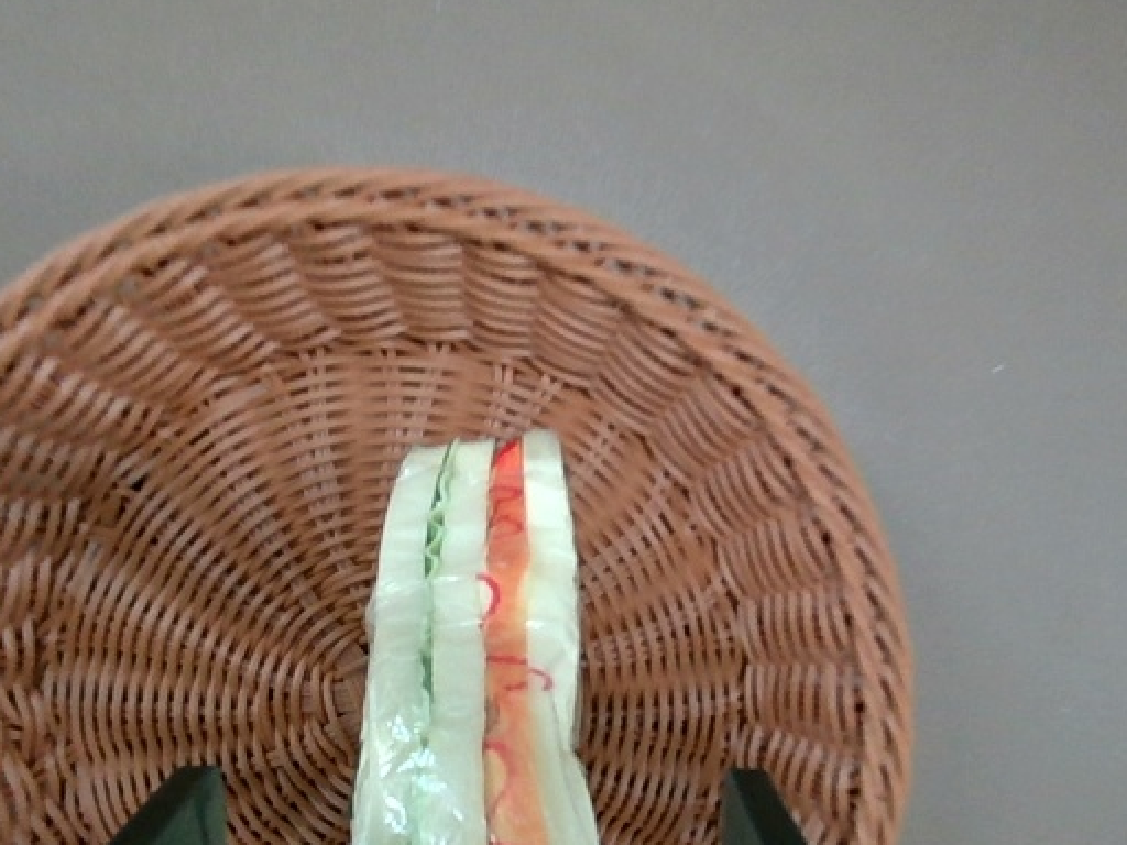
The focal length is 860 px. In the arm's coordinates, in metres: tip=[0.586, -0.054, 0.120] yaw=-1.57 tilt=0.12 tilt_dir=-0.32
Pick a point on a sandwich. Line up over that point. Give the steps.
Sandwich: at (483, 696)
Spot straight below the gripper: (481, 769)
Gap right in the picture ≈ 0.000 m
Gap up in the picture ≈ 0.012 m
Picture right, in the arm's axes = (cos(yaw), sin(yaw)) = (cos(-1.57), sin(-1.57)) = (0.001, -1.000)
Picture up, in the arm's axes = (-sin(yaw), cos(yaw)) = (1.000, 0.001)
Move = gap right * picture right + gap up * picture up = 0.000 * (0.001, -1.000) + 0.012 * (1.000, 0.001) = (0.012, 0.000) m
Target = tip + move = (0.586, -0.054) + (0.012, 0.000) = (0.598, -0.054) m
Distance to move = sqrt(0.012^2 + 0.000^2) = 0.012 m
Already lined up (within 0.02 m)? 0.012 < 0.02, so yes
